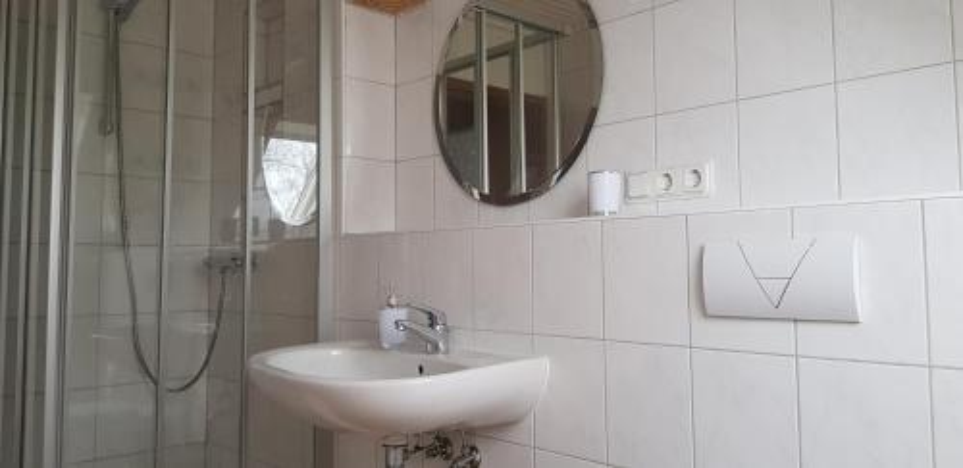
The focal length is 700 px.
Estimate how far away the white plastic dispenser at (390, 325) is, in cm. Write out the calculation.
Edges: (393, 293), (393, 348)
Real size ~ 14.4 cm
Size in the image = 348 - 293 = 55 px
Distance = focal length * real size / size in the image = 700 * 14.4 / 55 = 183.3 cm
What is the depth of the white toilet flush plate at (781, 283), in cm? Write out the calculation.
Edges: (700, 278), (859, 278)
Real size ~ 26.6 cm
Size in the image = 859 - 700 = 159 px
Distance = focal length * real size / size in the image = 700 * 26.6 / 159 = 117.1 cm
